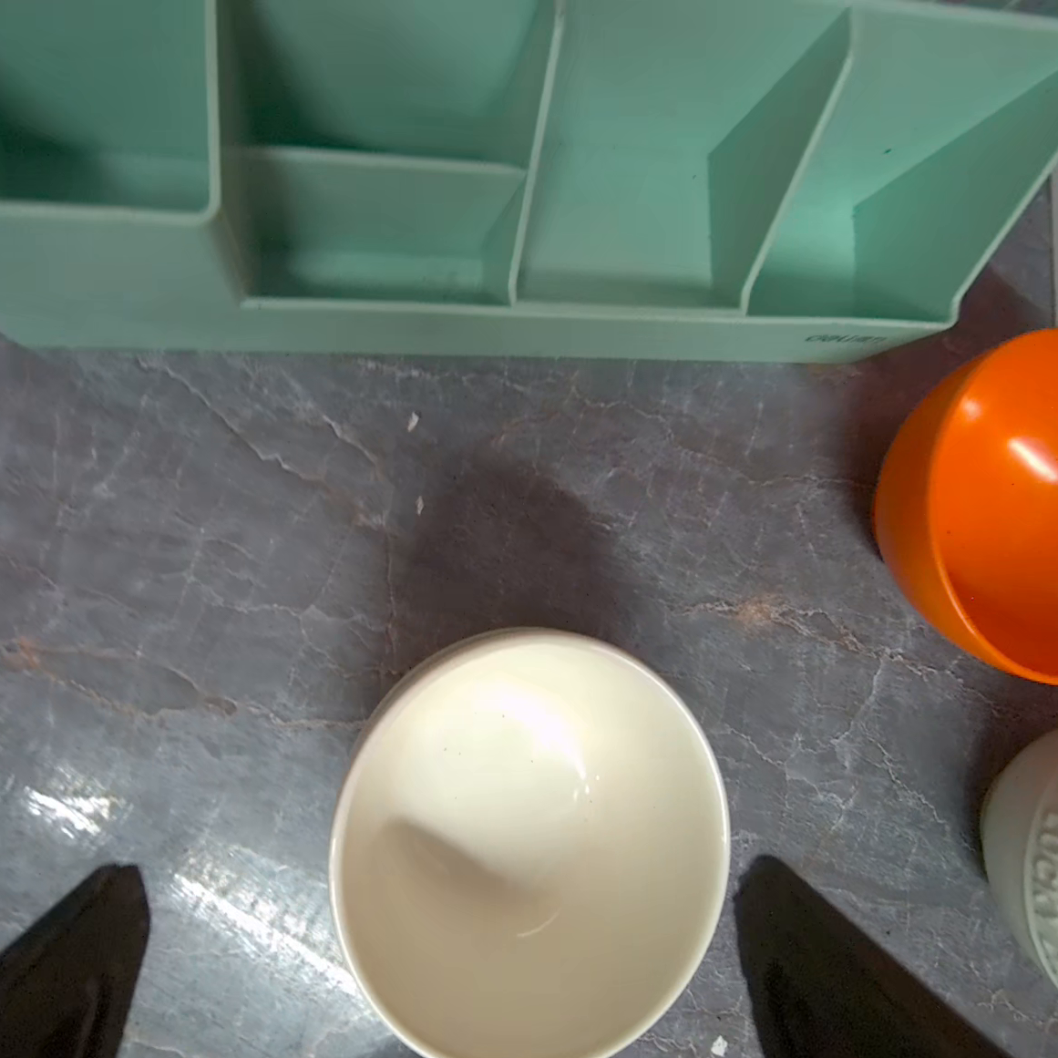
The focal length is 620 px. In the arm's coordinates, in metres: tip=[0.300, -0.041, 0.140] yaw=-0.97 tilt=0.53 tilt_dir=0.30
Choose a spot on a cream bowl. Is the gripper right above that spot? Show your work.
Cream bowl: pixel (531, 814)
Spot straight below the gripper: (377, 702)
Gap right in the picture ≈ 0.048 m
Gap up in the picture ≈ -0.031 m
Picture right, in the arm's axes = (cos(yaw), sin(yaw)) = (cos(-0.97), sin(-0.97)) = (0.565, -0.825)
Picture up, in the arm's axes = (-sin(yaw), cos(yaw)) = (0.825, 0.565)
Move = gap right * picture right + gap up * picture up = 0.048 * (0.565, -0.825) + (-0.031) * (0.825, 0.565) = (0.002, -0.057) m
Target = tip + move = (0.300, -0.041) + (0.002, -0.057) = (0.302, -0.098) m
Distance to move = sqrt(0.002^2 + (-0.057)^2) = 0.057 m
Lined up (within 0.02 m)? 0.057 >= 0.02, so no
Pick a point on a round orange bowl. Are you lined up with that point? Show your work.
Round orange bowl: pixel (1042, 472)
Spot straight below the gripper: (377, 702)
Gap right in the picture ≈ 0.270 m
Gap up in the picture ≈ 0.081 m
Picture right, in the arm's axes = (cos(yaw), sin(yaw)) = (cos(-0.97), sin(-0.97)) = (0.565, -0.825)
Picture up, in the arm's axes = (-sin(yaw), cos(yaw)) = (0.825, 0.565)
Move = gap right * picture right + gap up * picture up = 0.270 * (0.565, -0.825) + 0.081 * (0.825, 0.565) = (0.219, -0.177) m
Target = tip + move = (0.300, -0.041) + (0.219, -0.177) = (0.519, -0.218) m
Distance to move = sqrt(0.219^2 + (-0.177)^2) = 0.282 m
Lined up (within 0.02 m)? 0.282 >= 0.02, so no
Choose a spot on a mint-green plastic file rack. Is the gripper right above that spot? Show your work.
Mint-green plastic file rack: pixel (713, 179)
Spot straight below the gripper: (377, 702)
Gap right in the picture ≈ 0.114 m
Gap up in the picture ≈ 0.172 m
Picture right, in the arm's axes = (cos(yaw), sin(yaw)) = (cos(-0.97), sin(-0.97)) = (0.565, -0.825)
Picture up, in the arm's axes = (-sin(yaw), cos(yaw)) = (0.825, 0.565)
Move = gap right * picture right + gap up * picture up = 0.114 * (0.565, -0.825) + 0.172 * (0.825, 0.565) = (0.206, 0.003) m
Target = tip + move = (0.300, -0.041) + (0.206, 0.003) = (0.506, -0.038) m
Distance to move = sqrt(0.206^2 + 0.003^2) = 0.206 m
Lined up (within 0.02 m)? 0.206 >= 0.02, so no
